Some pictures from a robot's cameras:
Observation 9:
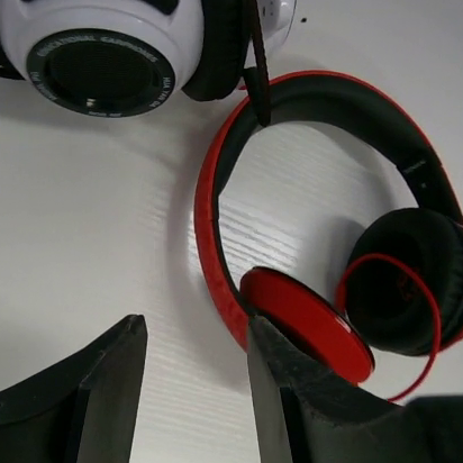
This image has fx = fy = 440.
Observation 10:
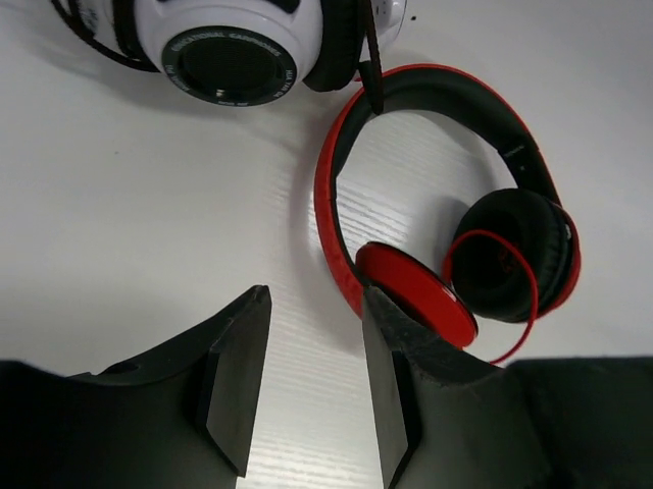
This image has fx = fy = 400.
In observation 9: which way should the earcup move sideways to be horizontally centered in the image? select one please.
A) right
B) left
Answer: B) left
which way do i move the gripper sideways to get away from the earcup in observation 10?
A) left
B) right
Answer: A) left
